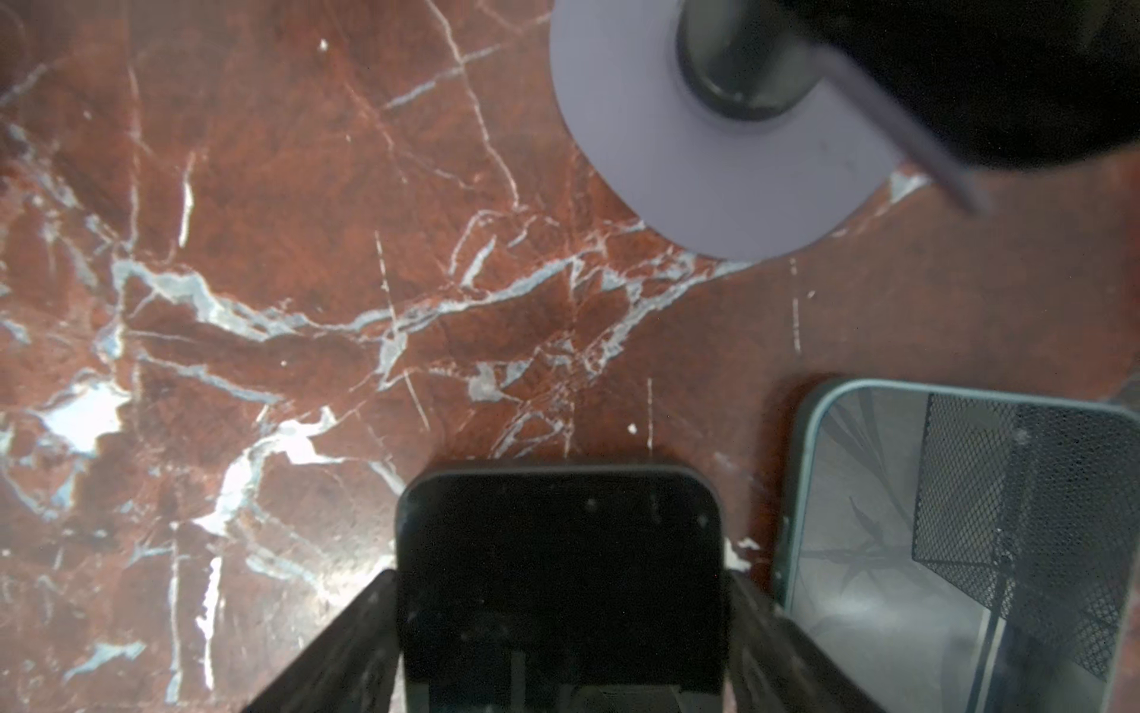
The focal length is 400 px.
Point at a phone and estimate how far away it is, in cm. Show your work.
Position in the image: (560, 565)
Endpoints: (400, 589), (723, 588)
Apparent span = sqrt((723 - 400)**2 + (589 - 588)**2) = 323 px
True span ~ 7.0 cm
Depth = focal length * true span / apparent span = 400 * 7.0 / 323 = 8.7 cm
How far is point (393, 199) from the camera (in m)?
0.09
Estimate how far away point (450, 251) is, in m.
0.09
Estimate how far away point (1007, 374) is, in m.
0.09
